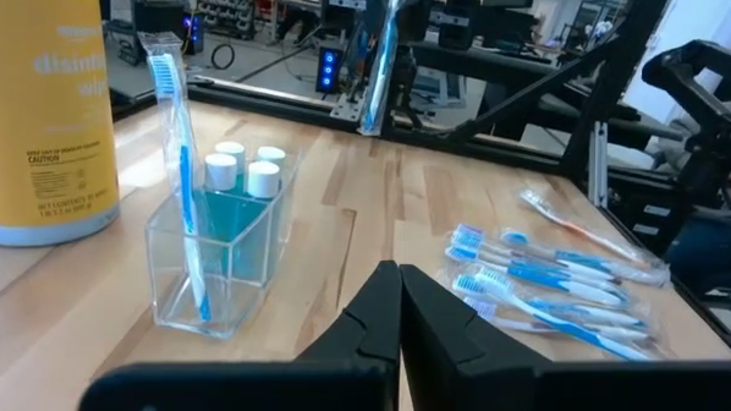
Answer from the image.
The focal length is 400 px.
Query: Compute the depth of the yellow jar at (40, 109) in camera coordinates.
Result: 26.9 cm
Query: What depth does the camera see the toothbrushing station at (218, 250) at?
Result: 25.9 cm
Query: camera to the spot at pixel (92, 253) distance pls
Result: 31.9 cm
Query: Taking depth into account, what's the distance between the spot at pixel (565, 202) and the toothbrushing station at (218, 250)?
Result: 55.2 cm
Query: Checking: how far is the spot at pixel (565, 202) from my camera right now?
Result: 62.4 cm
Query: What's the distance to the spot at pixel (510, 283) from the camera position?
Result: 34.5 cm
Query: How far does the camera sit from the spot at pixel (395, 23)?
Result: 46.4 cm
